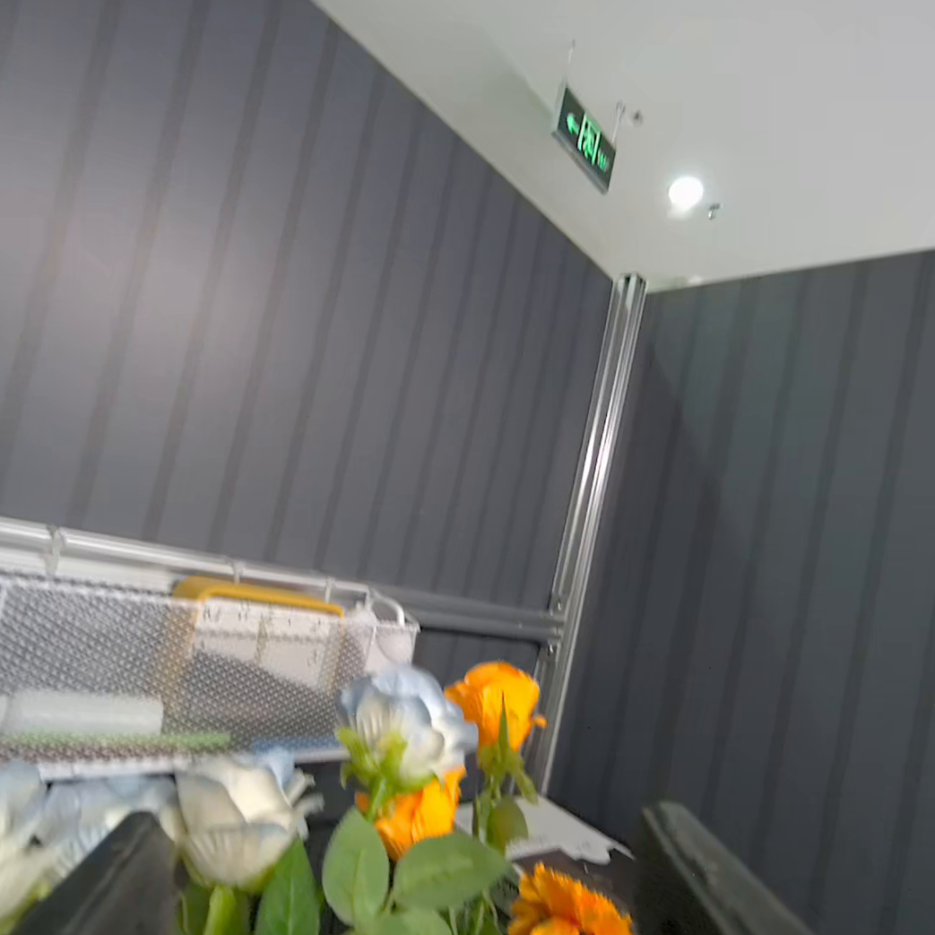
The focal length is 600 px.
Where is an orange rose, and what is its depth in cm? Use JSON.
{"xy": [495, 692], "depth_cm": 45.1}
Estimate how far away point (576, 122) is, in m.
1.746
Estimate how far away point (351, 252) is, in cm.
58.2
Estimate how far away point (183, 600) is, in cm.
44.7
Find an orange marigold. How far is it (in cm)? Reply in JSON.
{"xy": [560, 916], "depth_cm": 36.4}
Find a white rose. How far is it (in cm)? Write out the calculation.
Pixel: (244, 808)
Edge pixels: (184, 830), (307, 814)
Apparent size = sqrt((307 - 184)**2 + (830 - 814)**2) = 124 px
Physical size ~ 5.8 cm
Distance = focal length * physical size / apparent size = 600 * 5.8 / 124 = 28.1 cm
